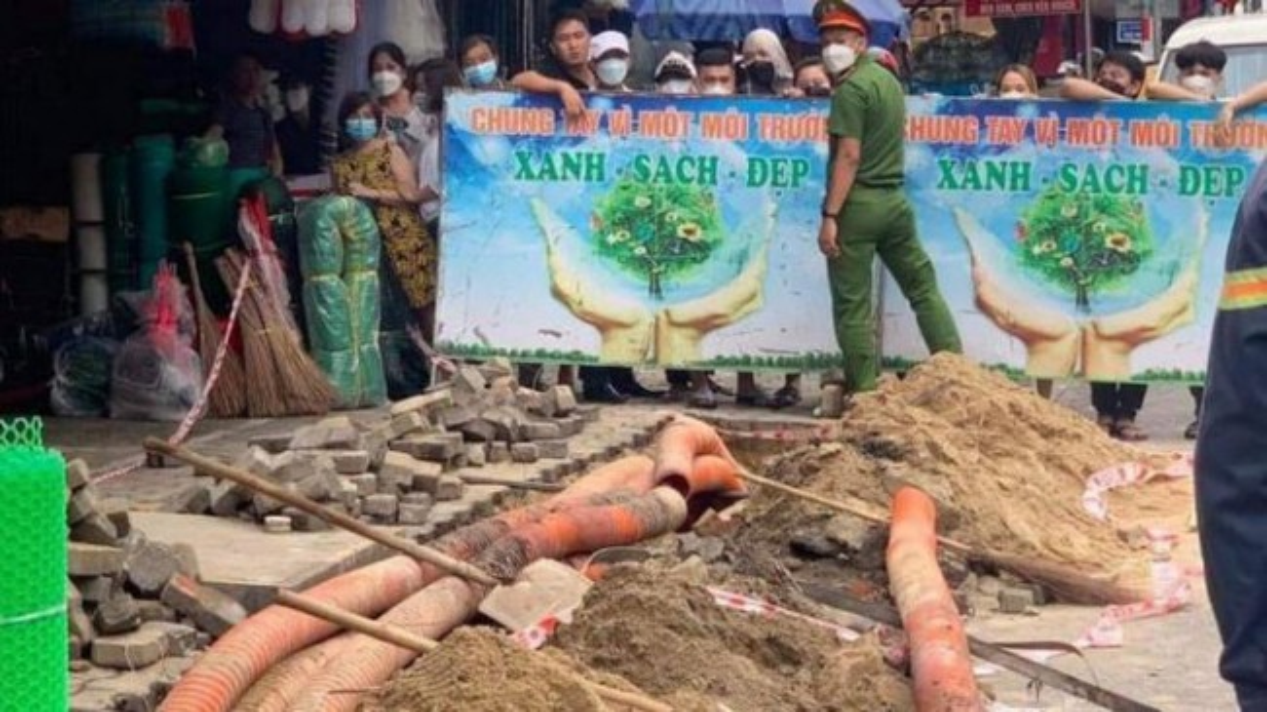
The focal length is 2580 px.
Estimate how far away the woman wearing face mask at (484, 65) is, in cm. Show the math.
Endpoints: (482, 35), (482, 89)
Physical span ≈ 30.6 cm
Span in pixels = 89 − 35 = 54 px
Depth = focal length × physical span ÷ span in pixels = 2580 × 30.6 ÷ 54 = 1462.0 cm
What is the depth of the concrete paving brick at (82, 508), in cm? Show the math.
Endpoints: (92, 488), (69, 524)
Physical span ≈ 13.0 cm
Span in pixels = √((92 − 69)² + (524 − 488)²) = 43 px
Depth = focal length × physical span ÷ span in pixels = 2580 × 13.0 ÷ 43 = 780.0 cm
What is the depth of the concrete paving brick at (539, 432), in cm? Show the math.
Endpoints: (520, 432), (560, 429)
Physical span ≈ 18.8 cm
Span in pixels = √((560 − 520)² + (432 − 429)²) = 40 px
Depth = focal length × physical span ÷ span in pixels = 2580 × 18.8 ÷ 40 = 1212.6 cm
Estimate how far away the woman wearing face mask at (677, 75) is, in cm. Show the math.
Endpoints: (675, 50), (675, 94)
Physical span ≈ 25.4 cm
Span in pixels = 94 − 50 = 44 px
Depth = focal length × physical span ÷ span in pixels = 2580 × 25.4 ÷ 44 = 1489.4 cm
